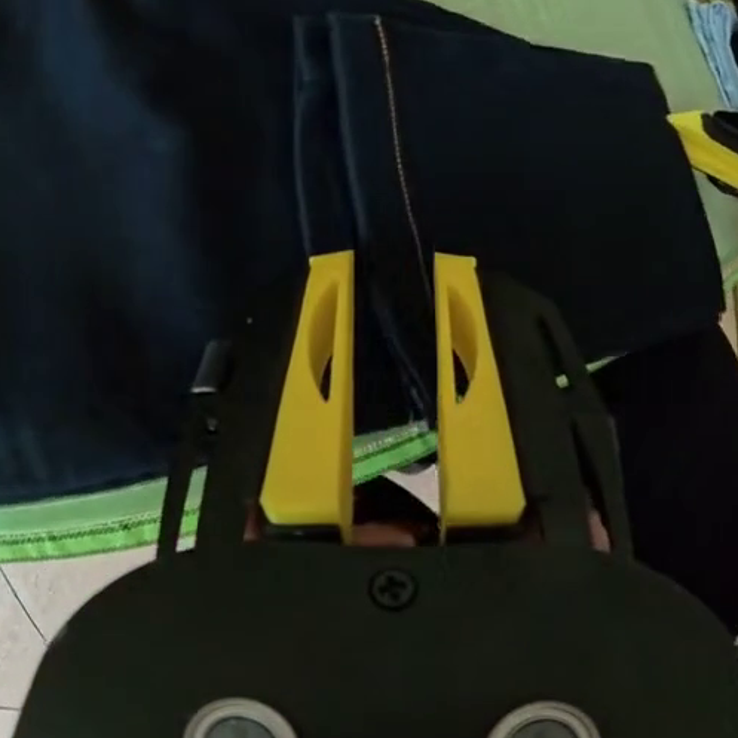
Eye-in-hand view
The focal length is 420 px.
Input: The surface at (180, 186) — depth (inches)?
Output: 6.6 in
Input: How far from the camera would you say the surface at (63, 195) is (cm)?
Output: 15.3 cm
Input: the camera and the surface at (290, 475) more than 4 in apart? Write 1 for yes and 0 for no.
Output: 0
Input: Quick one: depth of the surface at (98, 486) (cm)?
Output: 17.6 cm
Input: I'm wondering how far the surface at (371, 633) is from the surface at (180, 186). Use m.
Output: 0.186 m
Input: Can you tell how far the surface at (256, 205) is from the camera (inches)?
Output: 7.3 in
